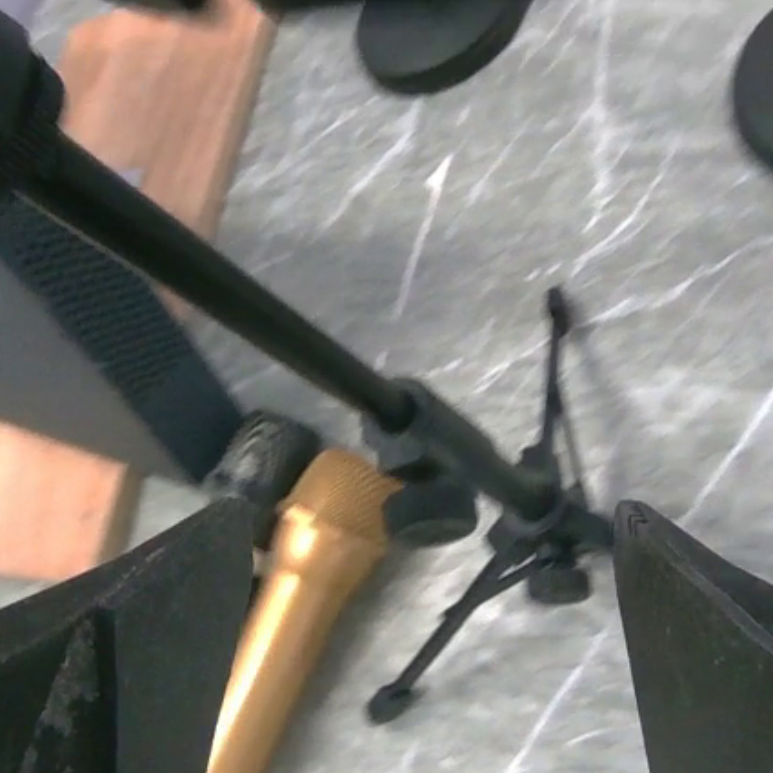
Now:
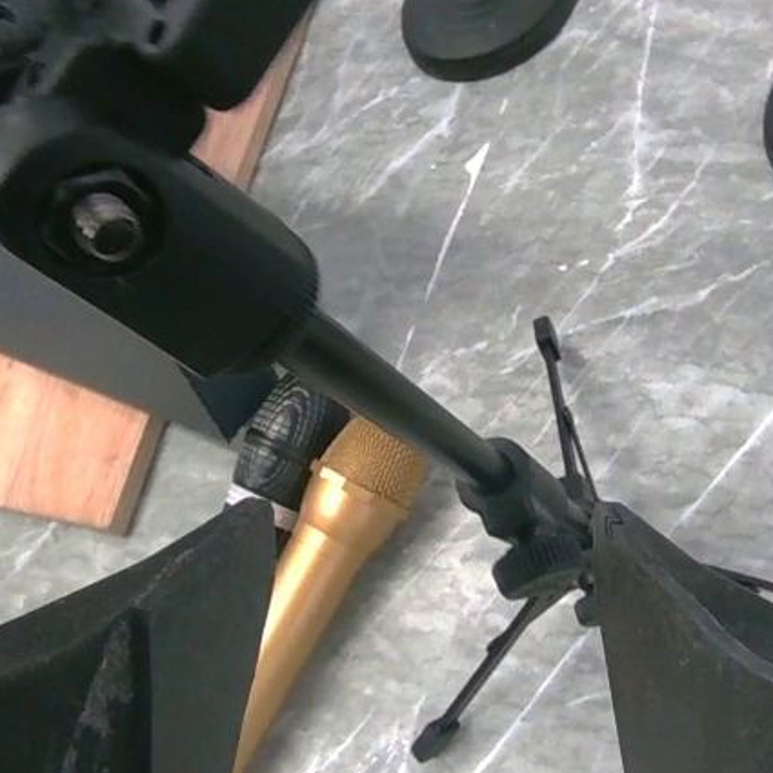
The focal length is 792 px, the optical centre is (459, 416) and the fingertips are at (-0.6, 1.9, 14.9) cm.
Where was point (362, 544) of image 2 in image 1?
[340, 585]
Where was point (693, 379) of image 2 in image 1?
[677, 380]
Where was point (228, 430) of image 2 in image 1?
[198, 474]
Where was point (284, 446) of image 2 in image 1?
[253, 487]
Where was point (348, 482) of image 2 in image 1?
[317, 520]
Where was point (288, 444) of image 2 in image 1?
[256, 485]
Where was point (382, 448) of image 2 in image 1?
[350, 481]
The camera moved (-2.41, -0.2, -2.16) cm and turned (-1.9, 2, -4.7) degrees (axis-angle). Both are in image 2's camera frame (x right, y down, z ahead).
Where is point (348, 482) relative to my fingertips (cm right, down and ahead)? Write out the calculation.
In image 1: (317, 520)
Lens distortion: small
Corrected for the turn = (317, 520) rotated by (1.9, -2, 4.7) degrees = (282, 481)
Disparity in x = 282 − 348 = -66 px
Pixels from centre = 282 − 459 = -177 px
Depth = (focal length × move right − pixels from centre × move ahead) ÷ disparity = (792 × (-2.41) − (-177) × (-2.16)) ÷ (-66) = (-1908.72 − 382.32) ÷ (-66) = -2291.04 ÷ (-66) = 34.7 cm
Right of the camera = (x − centre x) × depth ÷ focal length = (348 − 459) × 34.7 ÷ 792 = -4.9 cm
Down from the camera = (y − centre y) × depth ÷ focal length = (482 − 416) × 34.7 ÷ 792 = 2.9 cm
From the fingertips = (right, down, depth) − fingertips = (-4.9, 2.9, 34.7) − (-0.6, 1.9, 14.9) = (-4.3, 1.0, 19.8) cm
Between the fingers? no
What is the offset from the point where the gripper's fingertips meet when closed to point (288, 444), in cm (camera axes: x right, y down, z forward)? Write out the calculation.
In image 1: (256, 485)
Lens distortion: small
Corrected for the turn = (256, 485) rotated by (1.9, -2, 4.7) degrees = (223, 441)
Disparity in x = 223 − 288 = -65 px
Pixels from centre = 223 − 459 = -236 px
Depth = (focal length × move right − pixels from centre × move ahead) ÷ disparity = (792 × (-2.41) − (-236) × (-2.16)) ÷ (-65) = (-1908.72 − 509.76) ÷ (-65) = -2418.48 ÷ (-65) = 37.2 cm
Right of the camera = (x − centre x) × depth ÷ focal length = (288 − 459) × 37.2 ÷ 792 = -8.0 cm
Down from the camera = (y − centre y) × depth ÷ focal length = (444 − 416) × 37.2 ÷ 792 = 1.3 cm
From the fingertips = (right, down, depth) − fingertips = (-8.0, 1.3, 37.2) − (-0.6, 1.9, 14.9) = (-7.4, -0.6, 22.3) cm
Between the fingers? no
